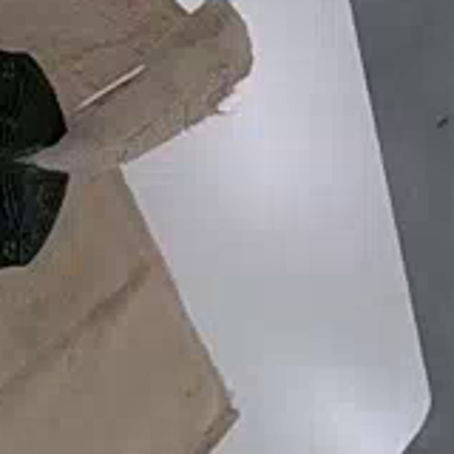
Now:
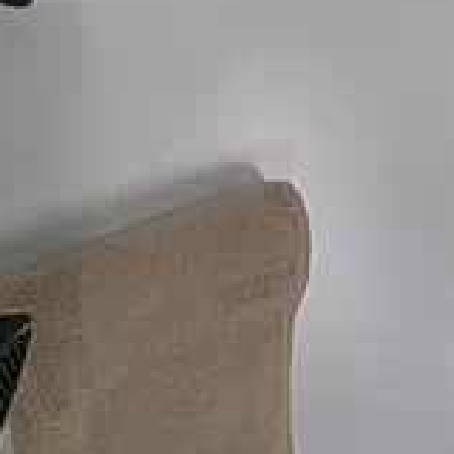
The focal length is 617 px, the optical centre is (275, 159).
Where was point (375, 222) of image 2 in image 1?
out of view
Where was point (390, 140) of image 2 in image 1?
out of view
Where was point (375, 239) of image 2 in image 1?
out of view
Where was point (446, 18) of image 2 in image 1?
out of view
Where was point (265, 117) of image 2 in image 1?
out of view
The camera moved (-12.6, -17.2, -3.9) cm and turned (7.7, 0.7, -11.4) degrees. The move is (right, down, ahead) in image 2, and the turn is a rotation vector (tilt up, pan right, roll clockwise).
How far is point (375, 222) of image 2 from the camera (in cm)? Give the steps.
In image 1: out of view, so can't triangulate
Depth by eye ≈ 45.0 cm
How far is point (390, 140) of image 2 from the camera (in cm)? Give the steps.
In image 1: out of view, so can't triangulate
Depth by eye ≈ 43.3 cm
